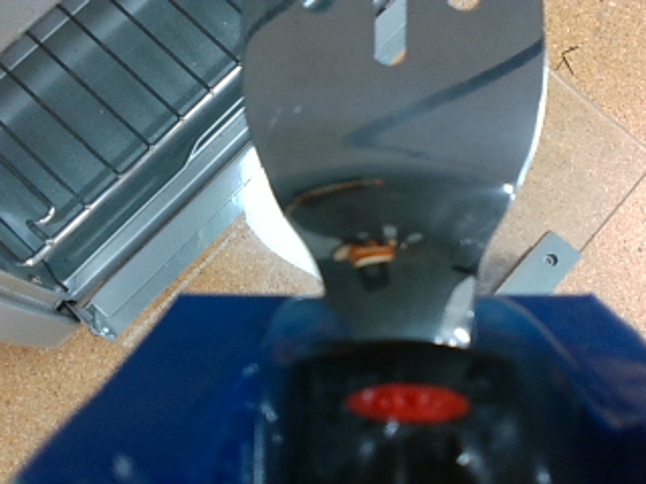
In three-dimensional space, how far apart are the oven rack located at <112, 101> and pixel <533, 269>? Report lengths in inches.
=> 9.1 inches
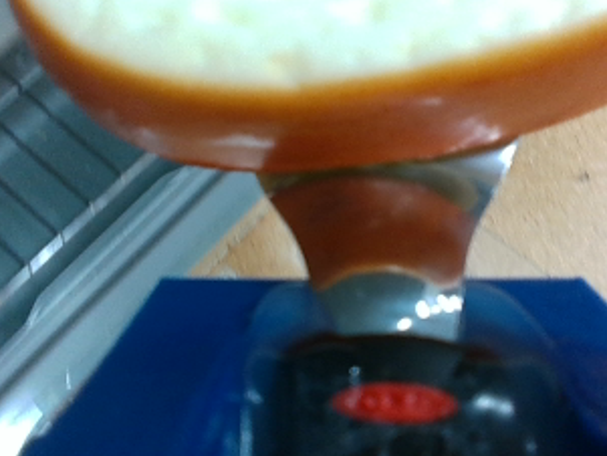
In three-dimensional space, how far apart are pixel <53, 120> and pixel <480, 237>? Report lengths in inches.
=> 10.3 inches
